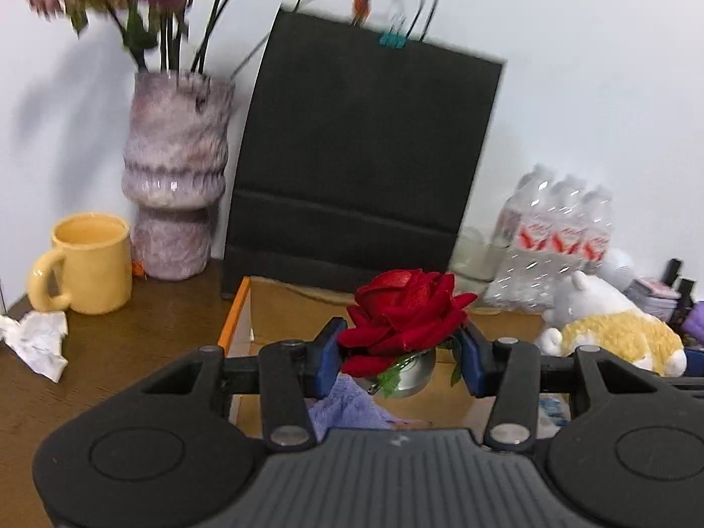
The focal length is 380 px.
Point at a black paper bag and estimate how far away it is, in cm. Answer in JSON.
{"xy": [363, 157], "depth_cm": 38.9}
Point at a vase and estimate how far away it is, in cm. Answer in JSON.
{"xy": [174, 178], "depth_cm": 34.6}
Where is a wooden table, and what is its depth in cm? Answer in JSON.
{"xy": [126, 349], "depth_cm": 26.5}
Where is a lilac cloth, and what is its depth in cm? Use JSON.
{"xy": [348, 404], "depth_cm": 26.0}
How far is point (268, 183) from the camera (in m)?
0.377
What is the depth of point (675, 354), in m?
0.172
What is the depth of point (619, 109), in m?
0.533
